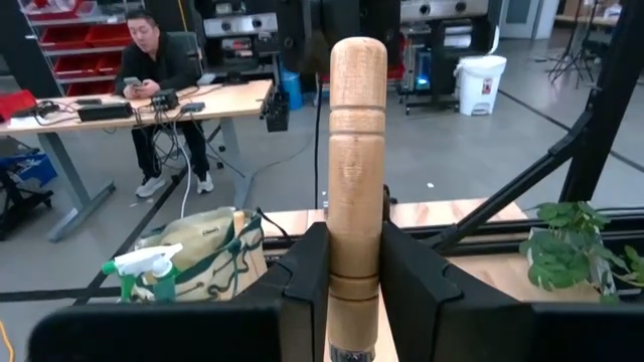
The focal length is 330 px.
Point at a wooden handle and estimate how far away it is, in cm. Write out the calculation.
Pixel: (358, 54)
Endpoints: (329, 194), (381, 196)
Span in pixels = sqrt((381 - 329)^2 + (196 - 194)^2) = 52 px
True span: about 1.5 cm
Distance from the camera = focal length * true span / span in pixels = 330 * 1.5 / 52 = 9.5 cm
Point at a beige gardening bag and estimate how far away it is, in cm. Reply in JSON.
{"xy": [219, 262], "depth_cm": 46.2}
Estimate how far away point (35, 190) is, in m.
2.53
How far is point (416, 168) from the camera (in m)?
2.72
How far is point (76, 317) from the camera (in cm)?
3.5
